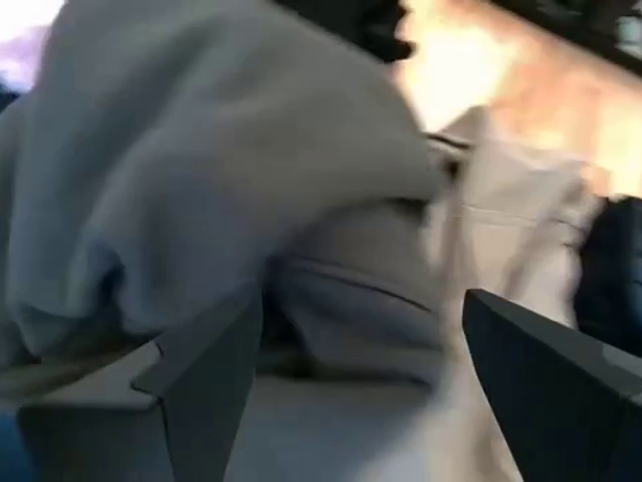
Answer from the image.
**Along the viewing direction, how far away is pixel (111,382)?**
Pixel (111,382) lies at roughly 60 mm from the camera.

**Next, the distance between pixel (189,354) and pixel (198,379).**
The Euclidean distance from pixel (189,354) to pixel (198,379) measures 5 mm.

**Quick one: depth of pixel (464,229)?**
The distance from the camera to pixel (464,229) is 243 mm.

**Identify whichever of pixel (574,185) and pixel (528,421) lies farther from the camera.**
Comparing pixel (528,421) and pixel (574,185), the more distant object is pixel (574,185).

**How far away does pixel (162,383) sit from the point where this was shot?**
In camera coordinates, pixel (162,383) has a depth of 60 mm.

